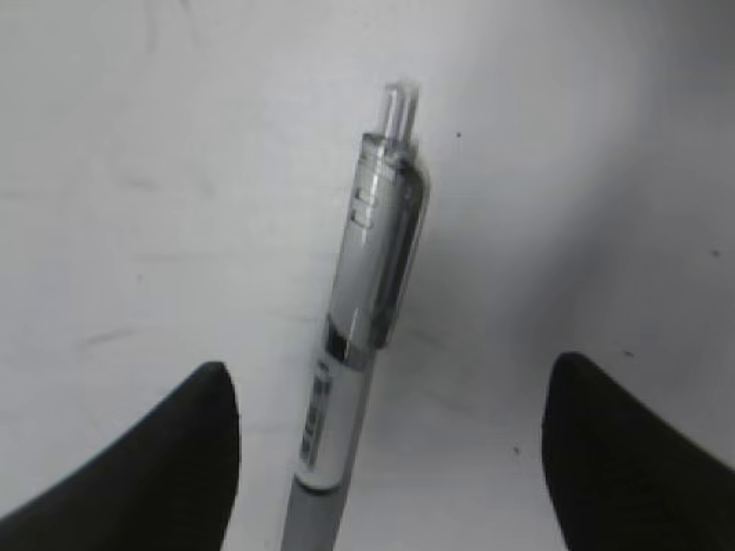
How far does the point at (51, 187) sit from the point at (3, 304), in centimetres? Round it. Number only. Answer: 3
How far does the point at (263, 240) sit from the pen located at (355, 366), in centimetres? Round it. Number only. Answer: 4
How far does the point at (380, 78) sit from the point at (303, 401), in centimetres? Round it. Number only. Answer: 8
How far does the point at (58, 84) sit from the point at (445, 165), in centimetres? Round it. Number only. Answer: 9
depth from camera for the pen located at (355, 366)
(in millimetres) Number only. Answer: 160
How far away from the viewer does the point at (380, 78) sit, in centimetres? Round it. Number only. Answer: 15
